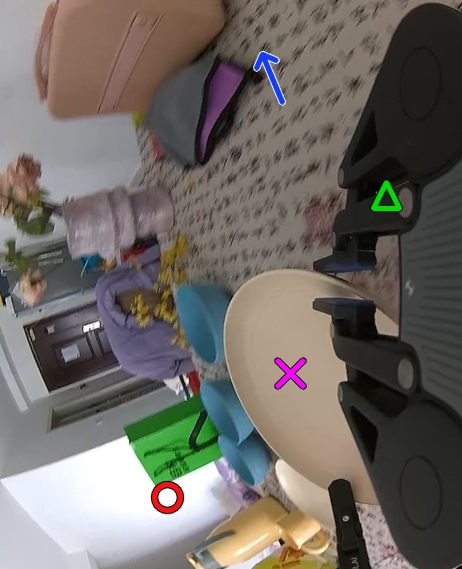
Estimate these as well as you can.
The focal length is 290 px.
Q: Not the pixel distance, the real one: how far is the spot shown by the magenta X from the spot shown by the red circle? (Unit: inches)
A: 136.0 inches or so.
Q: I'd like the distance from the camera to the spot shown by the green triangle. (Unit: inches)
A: Close to 2.4 inches.
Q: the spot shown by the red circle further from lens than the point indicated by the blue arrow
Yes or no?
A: yes
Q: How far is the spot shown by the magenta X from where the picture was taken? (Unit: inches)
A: About 7.8 inches from the camera.
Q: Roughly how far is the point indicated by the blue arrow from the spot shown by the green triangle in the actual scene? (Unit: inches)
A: ~12.8 inches
